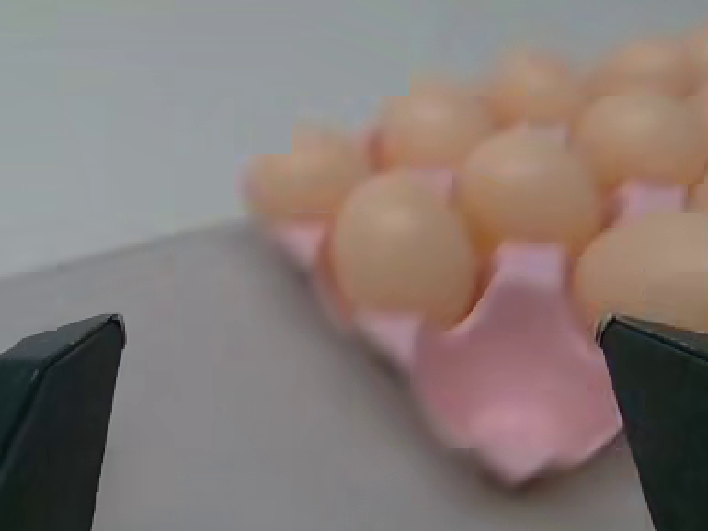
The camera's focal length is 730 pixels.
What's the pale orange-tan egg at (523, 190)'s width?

Roughly 40 mm.

